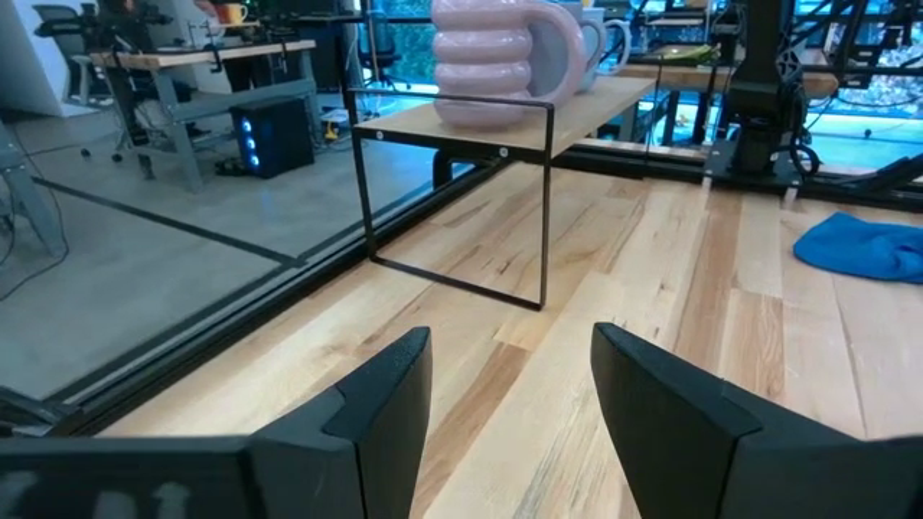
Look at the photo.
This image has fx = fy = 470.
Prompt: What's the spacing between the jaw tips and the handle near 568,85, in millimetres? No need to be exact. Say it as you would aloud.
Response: three hundred twenty-eight millimetres

